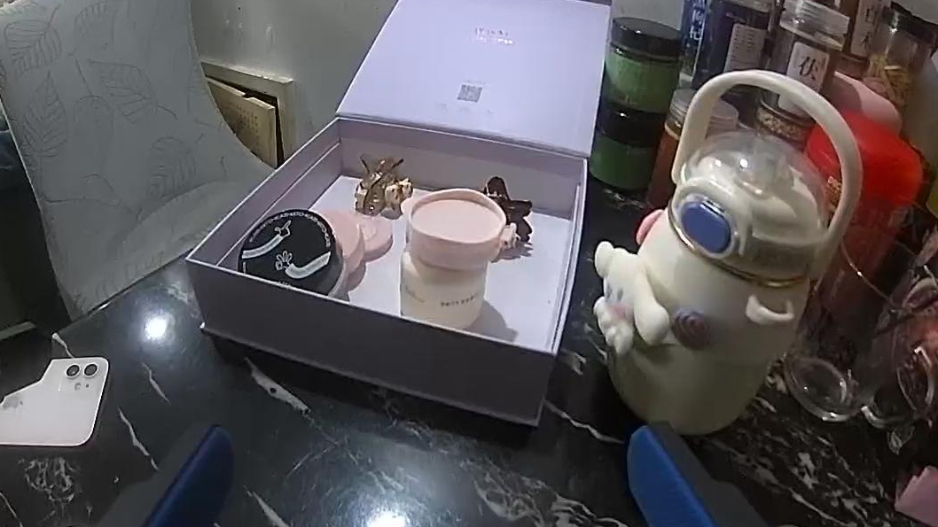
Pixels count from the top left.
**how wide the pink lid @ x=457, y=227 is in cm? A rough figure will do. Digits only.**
6

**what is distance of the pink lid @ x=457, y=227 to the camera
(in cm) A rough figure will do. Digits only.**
31

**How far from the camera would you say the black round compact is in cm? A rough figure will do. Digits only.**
33

